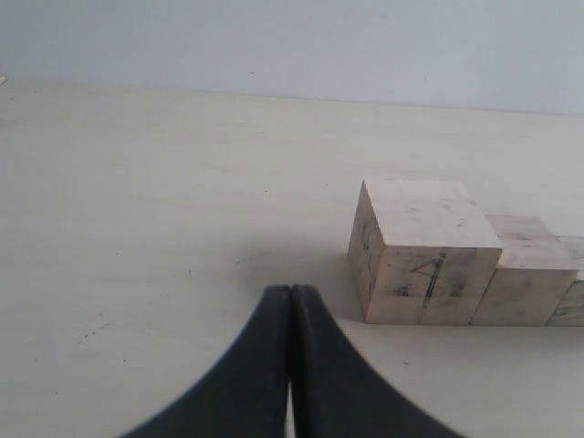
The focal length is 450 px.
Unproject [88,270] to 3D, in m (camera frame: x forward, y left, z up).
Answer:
(0.361, 0.161, -0.057)

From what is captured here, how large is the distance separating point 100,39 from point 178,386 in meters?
0.52

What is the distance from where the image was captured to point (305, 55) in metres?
0.63

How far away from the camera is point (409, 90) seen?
663mm

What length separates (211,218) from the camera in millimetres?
422

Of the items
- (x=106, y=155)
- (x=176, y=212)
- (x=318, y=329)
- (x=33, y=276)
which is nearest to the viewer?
(x=318, y=329)

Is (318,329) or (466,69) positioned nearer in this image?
(318,329)

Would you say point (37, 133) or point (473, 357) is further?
point (37, 133)

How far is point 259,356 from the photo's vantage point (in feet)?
0.27

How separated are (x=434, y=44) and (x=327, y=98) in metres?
0.16

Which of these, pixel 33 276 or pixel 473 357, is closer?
pixel 473 357

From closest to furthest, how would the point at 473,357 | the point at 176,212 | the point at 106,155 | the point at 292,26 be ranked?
1. the point at 473,357
2. the point at 176,212
3. the point at 106,155
4. the point at 292,26

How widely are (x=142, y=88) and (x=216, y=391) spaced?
0.65 metres

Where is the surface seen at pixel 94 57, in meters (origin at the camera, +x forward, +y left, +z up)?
(0.640, 0.276, 0.200)

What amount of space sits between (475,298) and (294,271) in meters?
0.14

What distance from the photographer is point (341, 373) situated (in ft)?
0.25

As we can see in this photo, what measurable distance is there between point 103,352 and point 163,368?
43mm

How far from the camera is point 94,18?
24.09 inches

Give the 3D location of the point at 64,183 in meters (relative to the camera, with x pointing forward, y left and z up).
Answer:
(0.454, 0.227, 0.015)

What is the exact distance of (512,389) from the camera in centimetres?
28.9

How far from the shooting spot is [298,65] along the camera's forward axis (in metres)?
0.64

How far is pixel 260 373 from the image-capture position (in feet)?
0.25

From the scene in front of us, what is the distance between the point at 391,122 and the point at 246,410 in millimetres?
594
